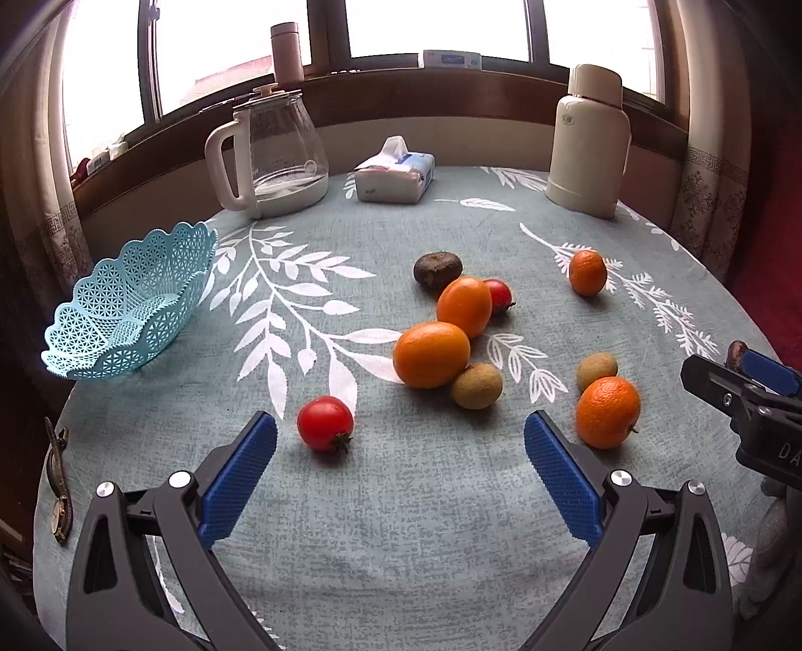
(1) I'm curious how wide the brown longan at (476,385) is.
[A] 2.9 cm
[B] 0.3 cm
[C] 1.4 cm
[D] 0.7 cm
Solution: A
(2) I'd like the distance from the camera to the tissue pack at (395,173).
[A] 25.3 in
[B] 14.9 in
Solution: B
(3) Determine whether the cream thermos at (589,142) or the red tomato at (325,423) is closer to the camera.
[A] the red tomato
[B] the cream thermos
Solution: A
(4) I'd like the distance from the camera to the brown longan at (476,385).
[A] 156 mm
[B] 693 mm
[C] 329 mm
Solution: A
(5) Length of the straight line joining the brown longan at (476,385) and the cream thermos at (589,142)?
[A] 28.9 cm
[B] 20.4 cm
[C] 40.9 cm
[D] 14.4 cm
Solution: C
